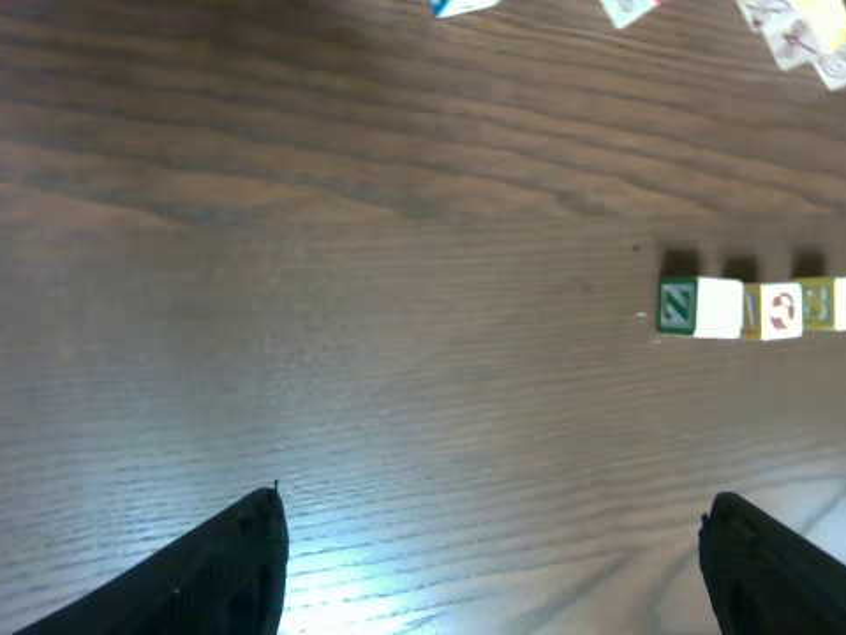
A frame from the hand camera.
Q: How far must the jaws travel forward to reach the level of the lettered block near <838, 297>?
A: Roughly 9.0 in ahead of the tips.
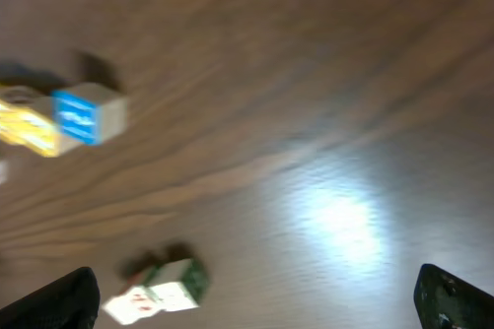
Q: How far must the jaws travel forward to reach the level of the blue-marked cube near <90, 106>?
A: Roughly 5.1 in ahead of the tips.
